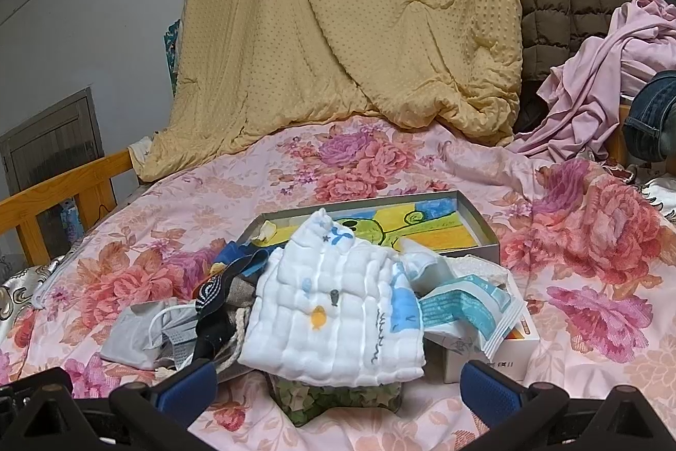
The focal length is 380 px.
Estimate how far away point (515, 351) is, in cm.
27.4
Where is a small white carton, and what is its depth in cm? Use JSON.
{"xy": [493, 351], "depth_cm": 24.0}
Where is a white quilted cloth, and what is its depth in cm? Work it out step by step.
Position in the image: (334, 320)
Edge pixels: (257, 283), (422, 323)
Span in pixels = sqrt((422 - 257)^2 + (323 - 283)^2) = 170 px
Physical span ≈ 11.9 cm
Depth = focal length * physical span / span in pixels = 380 * 11.9 / 170 = 26.6 cm
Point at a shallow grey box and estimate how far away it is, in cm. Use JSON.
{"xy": [484, 227], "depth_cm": 48.3}
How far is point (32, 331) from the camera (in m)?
0.345
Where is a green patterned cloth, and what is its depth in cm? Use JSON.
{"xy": [334, 400], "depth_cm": 27.5}
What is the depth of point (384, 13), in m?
1.006
